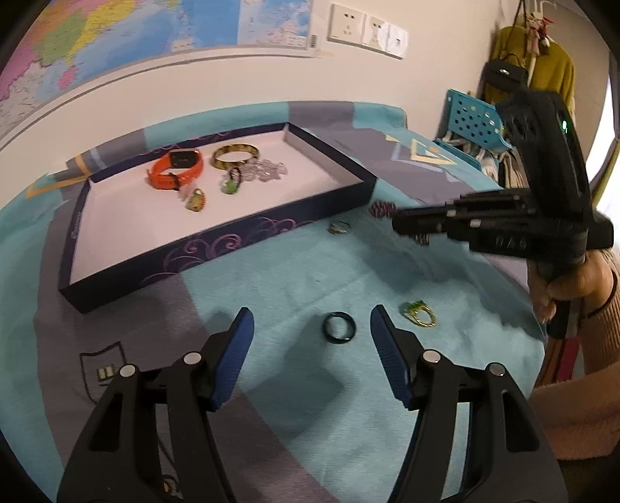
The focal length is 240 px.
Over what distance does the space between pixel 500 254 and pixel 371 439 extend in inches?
5.08

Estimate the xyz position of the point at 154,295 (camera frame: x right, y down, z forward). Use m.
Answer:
(-0.114, 0.033, 0.142)

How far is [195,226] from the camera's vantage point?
192mm

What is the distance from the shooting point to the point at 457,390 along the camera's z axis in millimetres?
53

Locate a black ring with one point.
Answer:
(340, 328)

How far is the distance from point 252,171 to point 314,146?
0.094m

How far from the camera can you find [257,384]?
0.381ft

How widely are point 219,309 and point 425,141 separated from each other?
1.766 ft

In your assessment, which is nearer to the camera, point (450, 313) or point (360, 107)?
point (450, 313)

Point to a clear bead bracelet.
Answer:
[267, 172]

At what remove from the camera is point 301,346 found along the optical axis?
136 mm

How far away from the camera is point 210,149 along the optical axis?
0.907 ft

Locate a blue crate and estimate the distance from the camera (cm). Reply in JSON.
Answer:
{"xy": [471, 124], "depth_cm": 63.0}

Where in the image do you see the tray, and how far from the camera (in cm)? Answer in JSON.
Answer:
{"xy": [217, 248], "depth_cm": 16.7}

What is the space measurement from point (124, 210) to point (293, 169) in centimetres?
20.3

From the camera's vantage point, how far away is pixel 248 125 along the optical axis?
14.07 inches

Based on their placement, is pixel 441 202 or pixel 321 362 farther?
pixel 441 202

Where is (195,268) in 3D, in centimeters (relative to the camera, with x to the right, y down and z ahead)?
(-8.8, 1.4, 16.4)

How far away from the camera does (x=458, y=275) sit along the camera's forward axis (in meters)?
0.190

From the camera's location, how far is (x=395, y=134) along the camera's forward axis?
453mm

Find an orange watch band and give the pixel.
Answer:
[176,174]

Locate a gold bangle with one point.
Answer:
(235, 155)

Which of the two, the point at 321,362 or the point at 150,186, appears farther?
the point at 150,186
